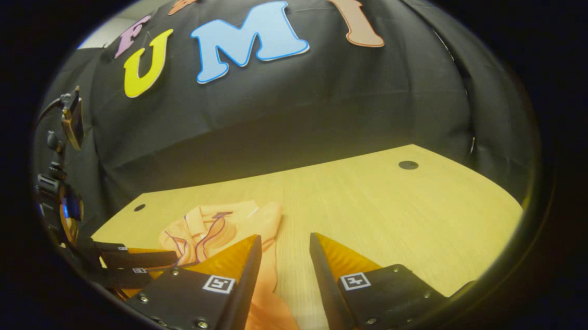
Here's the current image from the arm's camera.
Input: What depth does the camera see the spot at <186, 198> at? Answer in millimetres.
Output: 416
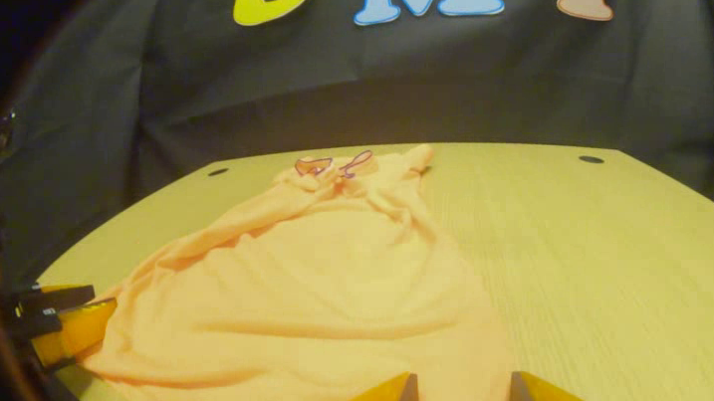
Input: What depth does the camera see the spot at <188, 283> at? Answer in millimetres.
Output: 268
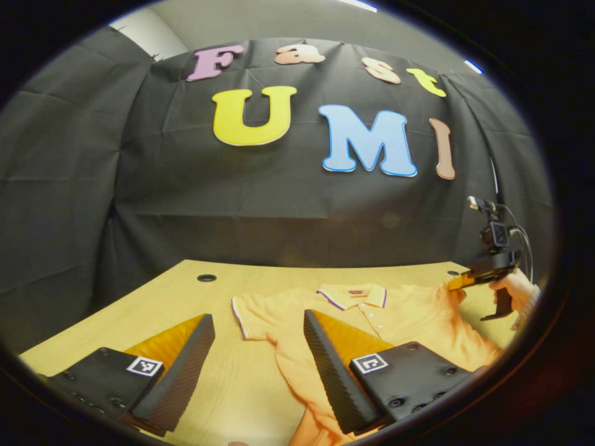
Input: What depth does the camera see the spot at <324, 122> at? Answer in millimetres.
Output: 722
